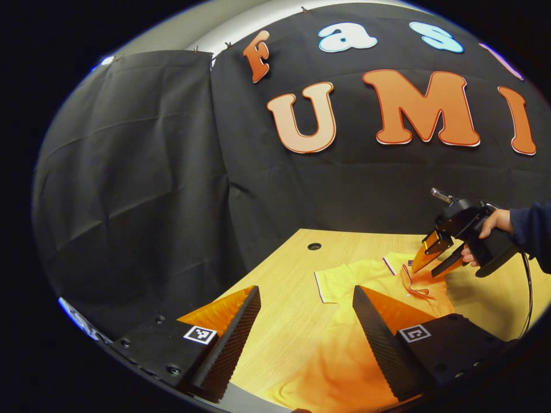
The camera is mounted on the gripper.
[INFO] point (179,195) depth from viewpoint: 756mm.
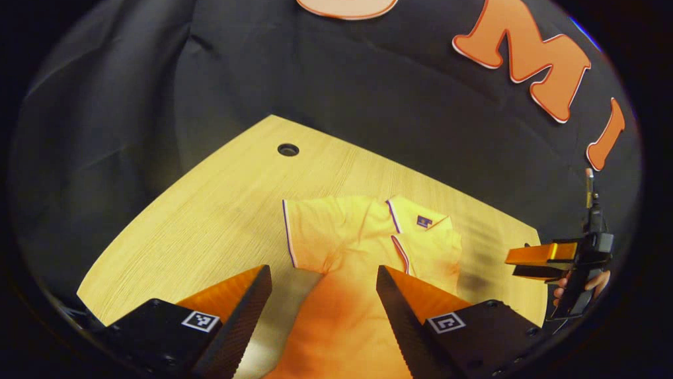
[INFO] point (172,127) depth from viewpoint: 512mm.
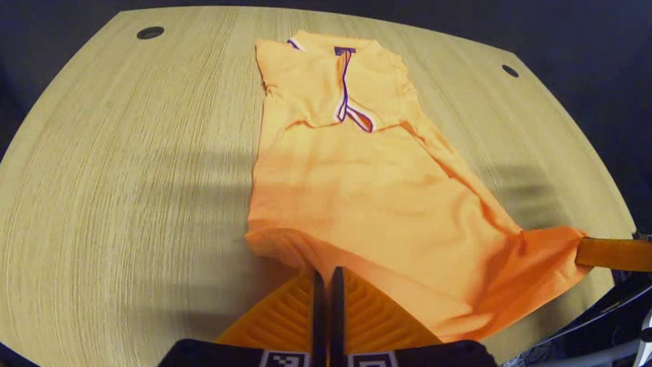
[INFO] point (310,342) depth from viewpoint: 91mm.
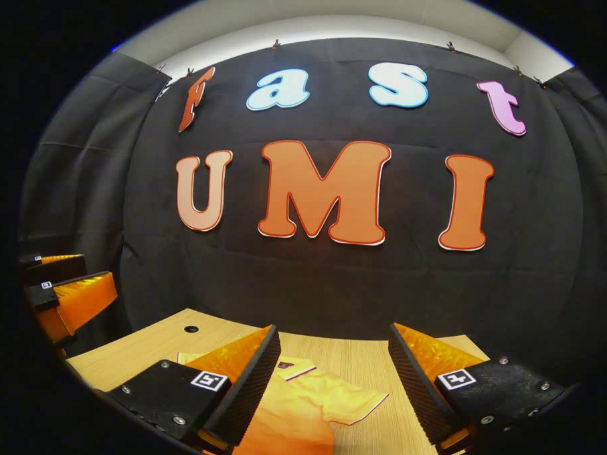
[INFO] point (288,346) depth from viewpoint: 540mm.
